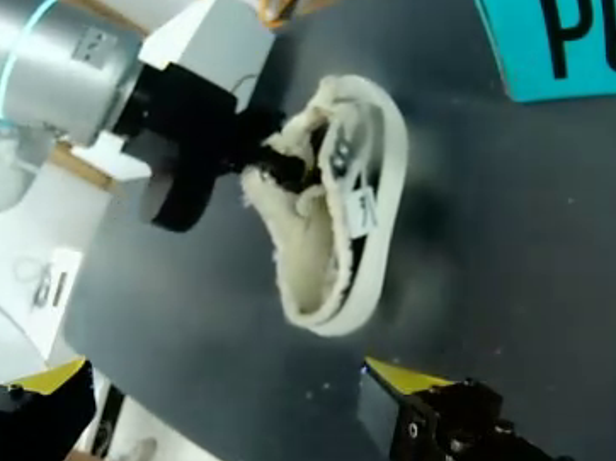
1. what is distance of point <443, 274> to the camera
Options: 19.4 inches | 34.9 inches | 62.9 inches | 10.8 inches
10.8 inches
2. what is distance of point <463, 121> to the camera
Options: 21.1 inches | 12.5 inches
12.5 inches
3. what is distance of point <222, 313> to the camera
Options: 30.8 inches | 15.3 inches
15.3 inches
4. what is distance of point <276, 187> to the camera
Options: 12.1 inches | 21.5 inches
12.1 inches
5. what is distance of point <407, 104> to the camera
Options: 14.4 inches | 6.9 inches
14.4 inches
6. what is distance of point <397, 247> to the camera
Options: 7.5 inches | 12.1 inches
12.1 inches
